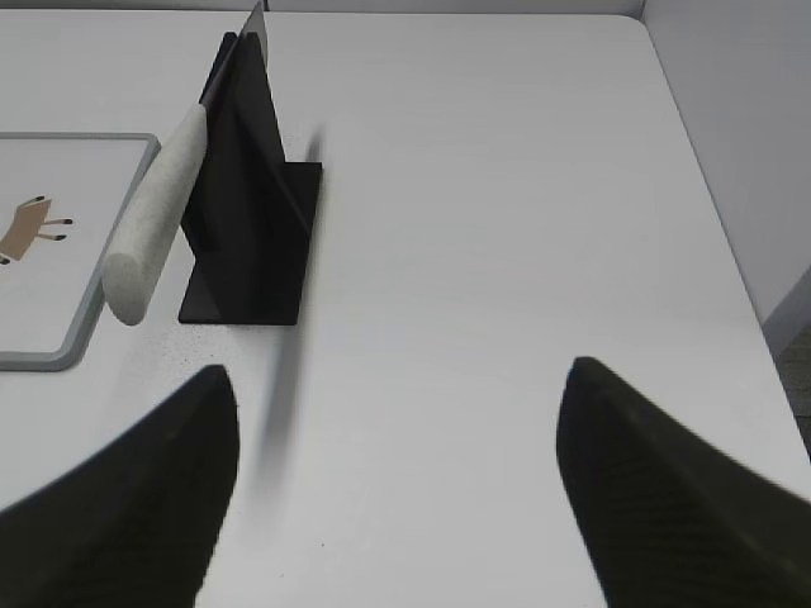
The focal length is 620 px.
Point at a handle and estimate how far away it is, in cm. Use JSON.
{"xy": [140, 247], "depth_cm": 25.8}
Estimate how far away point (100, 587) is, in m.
0.068
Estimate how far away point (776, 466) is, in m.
0.352
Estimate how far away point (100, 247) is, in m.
0.446
